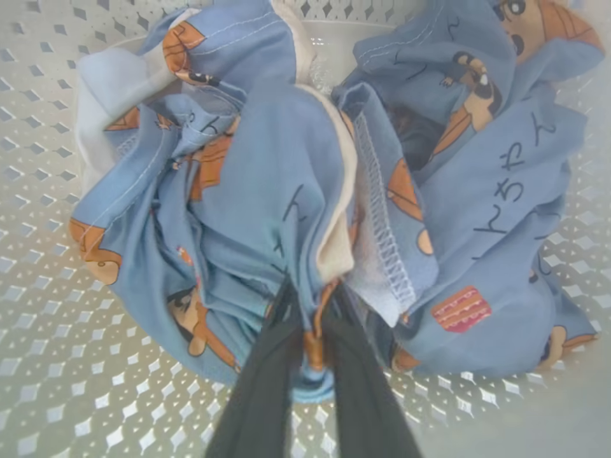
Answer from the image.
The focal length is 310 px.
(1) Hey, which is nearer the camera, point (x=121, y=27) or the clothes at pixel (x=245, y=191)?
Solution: The clothes at pixel (x=245, y=191)
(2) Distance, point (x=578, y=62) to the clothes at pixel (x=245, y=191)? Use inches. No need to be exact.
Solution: Approx. 6 inches
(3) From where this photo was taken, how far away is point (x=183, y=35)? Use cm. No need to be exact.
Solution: Approx. 15 centimeters
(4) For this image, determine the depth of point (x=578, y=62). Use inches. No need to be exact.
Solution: Approx. 5 inches
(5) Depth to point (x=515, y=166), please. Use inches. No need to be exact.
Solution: Approx. 4 inches
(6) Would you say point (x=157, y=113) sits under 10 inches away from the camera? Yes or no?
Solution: Yes
